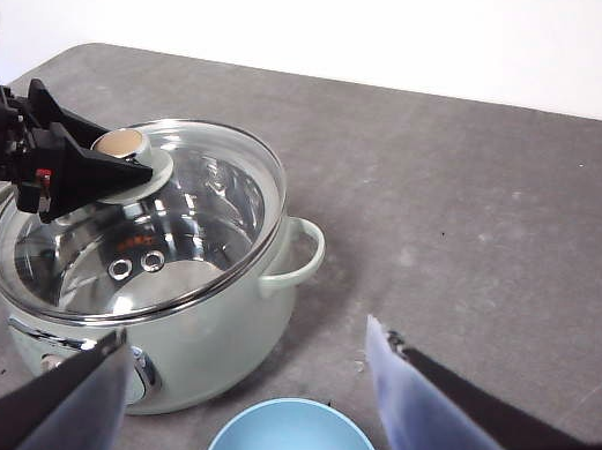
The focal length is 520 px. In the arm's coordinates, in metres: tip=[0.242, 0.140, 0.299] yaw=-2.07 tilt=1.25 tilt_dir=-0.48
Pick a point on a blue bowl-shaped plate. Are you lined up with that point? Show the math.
Blue bowl-shaped plate: at (296, 439)
Spot straight below the gripper: below the image
Gap right in the image ≈ 0.019 m
Gap up in the image ≈ 0.115 m
Image right, in the arm's axes = (cos(yaw), sin(yaw)) = (cos(-2.07), sin(-2.07)) = (-0.479, -0.878)
Image up, in the arm's axes = (-sin(yaw), cos(yaw)) = (0.878, -0.479)
Move = gap right × image right + gap up × image up = 0.019 × (-0.479, -0.878) + 0.115 × (0.878, -0.479) = (0.092, -0.072) m
Goal = tip + move = (0.242, 0.140) + (0.092, -0.072) = (0.334, 0.068) m
Length of the move = √(0.092² + (-0.072)²) = 0.117 m
Lined up (within 0.02 m)? 0.117 ≥ 0.02, so no
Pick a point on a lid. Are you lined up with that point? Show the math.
Lid: at (119, 259)
Spot straight below the gripper: below the image
Gap right in the image ≈ -0.145 m
Gap up in the image ≈ 0.300 m
Image right, in the arm's axes = (cos(yaw), sin(yaw)) = (cos(-2.07), sin(-2.07)) = (-0.479, -0.878)
Image up, in the arm's axes = (-sin(yaw), cos(yaw)) = (0.878, -0.479)
Move = gap right × image right + gap up × image up = -0.145 × (-0.479, -0.878) + 0.300 × (0.878, -0.479) = (0.333, -0.016) m
Goal = tip + move = (0.242, 0.140) + (0.333, -0.016) = (0.575, 0.124) m
Length of the move = √(0.333² + (-0.016)²) = 0.333 m
Lined up (within 0.02 m)? 0.333 ≥ 0.02, so no
